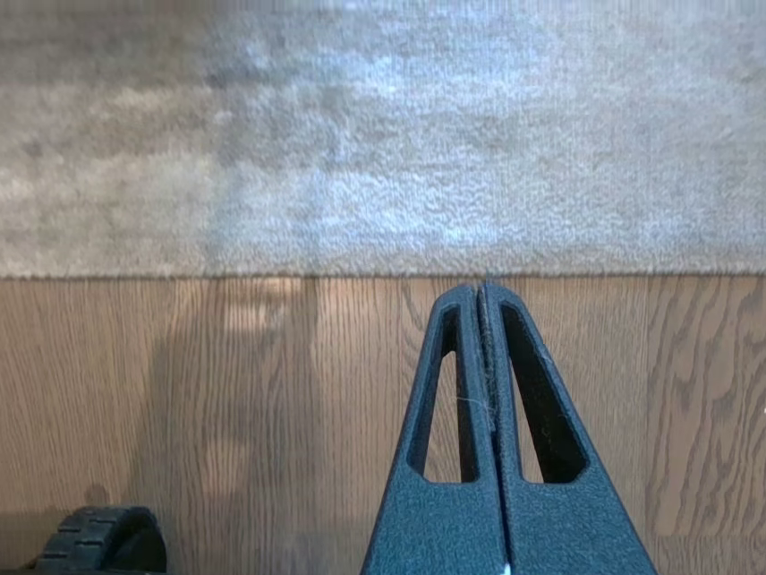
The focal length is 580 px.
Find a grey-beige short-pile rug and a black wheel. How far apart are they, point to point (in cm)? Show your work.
Grey-beige short-pile rug: at (191, 137), depth ≈ 58.1 cm
Black wheel: at (108, 538), depth ≈ 50.7 cm
Difference across the image ≈ 38.2 cm
Depth difference = 58.1 - 50.7 = 7.4 cm
Straight-line distance = √(difference across the image² + depth difference²) = √(38.2² + 7.4²) = 38.9 cm
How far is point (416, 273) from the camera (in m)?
0.583
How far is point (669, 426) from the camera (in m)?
0.584
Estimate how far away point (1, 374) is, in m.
0.607
